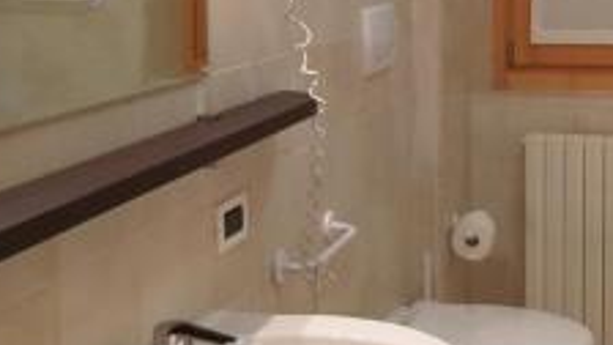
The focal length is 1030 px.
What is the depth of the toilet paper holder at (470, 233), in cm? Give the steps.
Endpoints: (473, 209), (473, 262)
Physical size ~ 14.7 cm
Size in pixels = 262 - 209 = 53 px
Depth = focal length * physical size / size in pixels = 1030 * 14.7 / 53 = 285.7 cm
